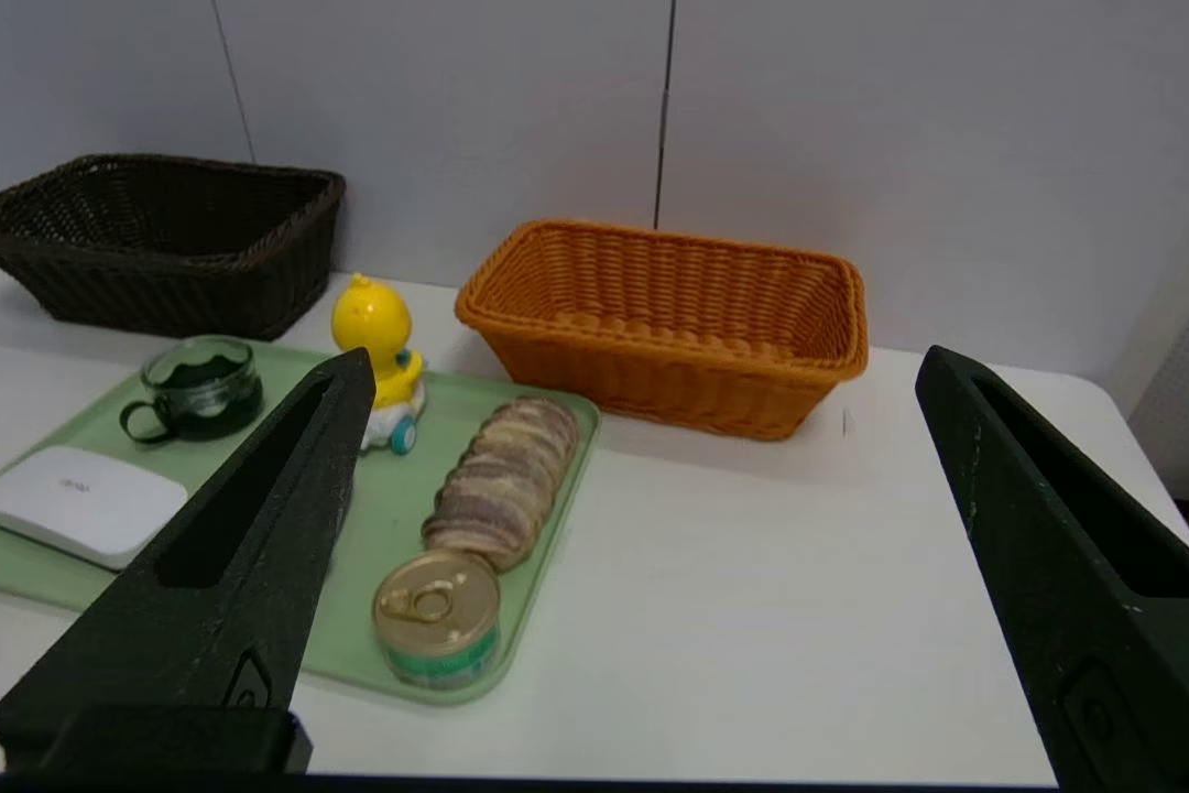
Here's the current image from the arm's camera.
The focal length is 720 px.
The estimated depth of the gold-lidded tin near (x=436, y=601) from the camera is 0.36 meters.
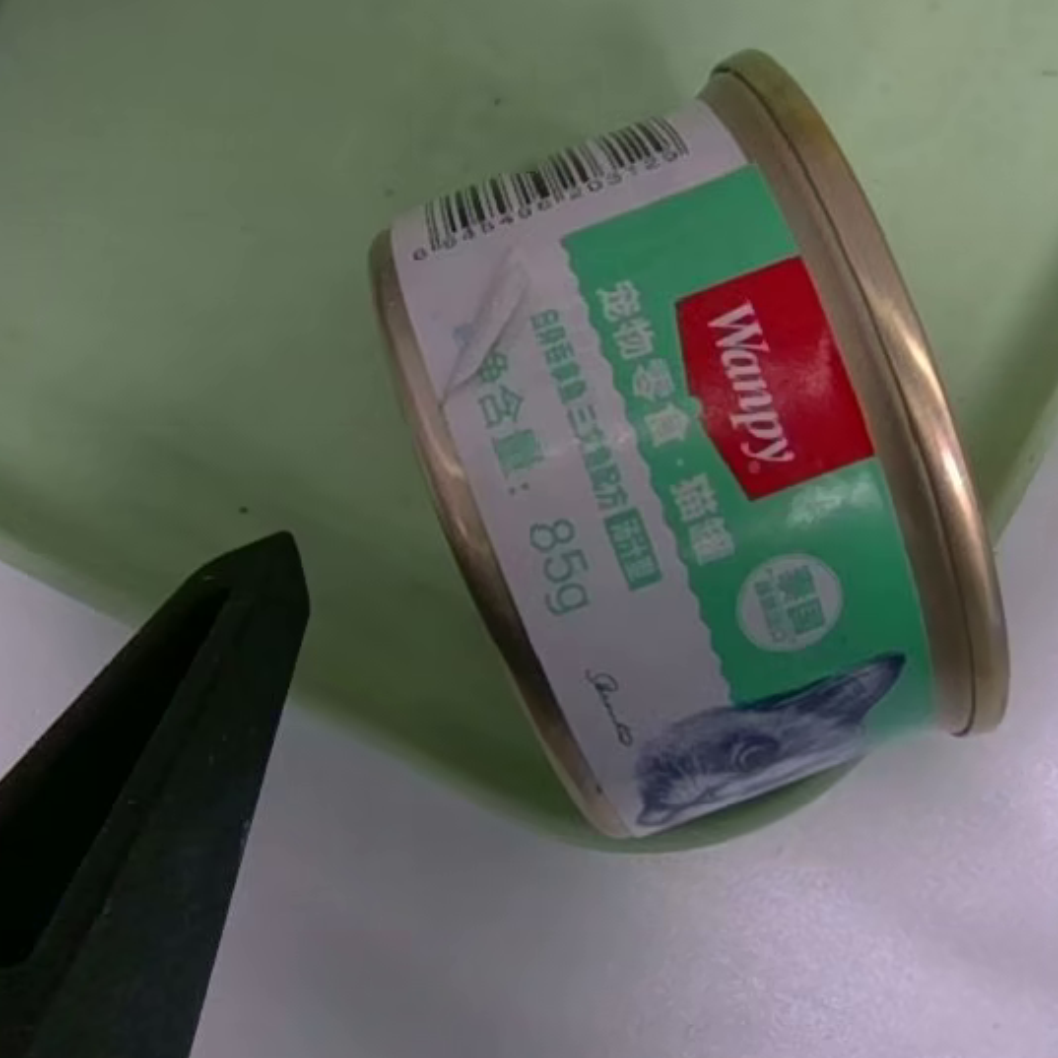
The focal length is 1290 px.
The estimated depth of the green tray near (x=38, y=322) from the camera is 0.15 meters.
